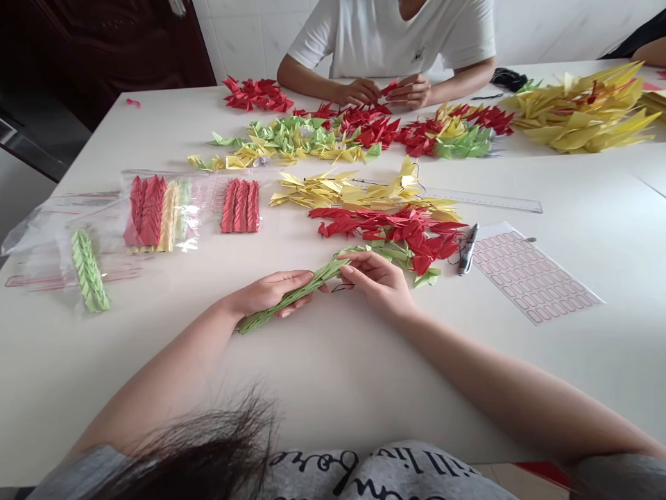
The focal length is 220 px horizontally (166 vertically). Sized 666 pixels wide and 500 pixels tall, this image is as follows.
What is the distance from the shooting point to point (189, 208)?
36.1 cm

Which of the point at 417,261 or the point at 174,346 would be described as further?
the point at 417,261

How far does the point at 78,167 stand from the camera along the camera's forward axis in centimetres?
41.0

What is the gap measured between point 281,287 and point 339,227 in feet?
0.573

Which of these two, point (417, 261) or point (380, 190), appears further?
point (380, 190)

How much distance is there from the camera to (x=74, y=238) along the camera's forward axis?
28.4cm

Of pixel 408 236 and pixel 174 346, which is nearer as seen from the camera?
pixel 174 346

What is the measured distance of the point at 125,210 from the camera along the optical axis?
0.308 metres

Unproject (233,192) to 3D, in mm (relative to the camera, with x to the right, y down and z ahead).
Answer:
(-198, -152, 408)

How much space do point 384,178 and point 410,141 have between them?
17.0 cm

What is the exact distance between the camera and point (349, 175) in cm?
45.3

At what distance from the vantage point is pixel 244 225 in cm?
37.7

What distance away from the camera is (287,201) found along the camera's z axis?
1.372 ft

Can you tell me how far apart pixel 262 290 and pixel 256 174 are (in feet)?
1.183

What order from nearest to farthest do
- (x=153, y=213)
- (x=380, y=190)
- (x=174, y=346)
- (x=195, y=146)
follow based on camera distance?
(x=174, y=346) → (x=153, y=213) → (x=380, y=190) → (x=195, y=146)

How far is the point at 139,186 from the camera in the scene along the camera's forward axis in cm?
32.7

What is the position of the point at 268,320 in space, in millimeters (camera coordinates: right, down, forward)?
(-91, 131, 294)

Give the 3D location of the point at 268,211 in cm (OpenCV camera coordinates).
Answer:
(-12.5, -9.8, 40.9)

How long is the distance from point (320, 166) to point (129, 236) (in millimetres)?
427

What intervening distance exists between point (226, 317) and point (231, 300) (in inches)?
1.10

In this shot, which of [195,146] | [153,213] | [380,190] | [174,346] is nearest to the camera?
[174,346]

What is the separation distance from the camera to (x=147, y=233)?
29.6cm

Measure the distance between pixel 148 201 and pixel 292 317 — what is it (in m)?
0.350
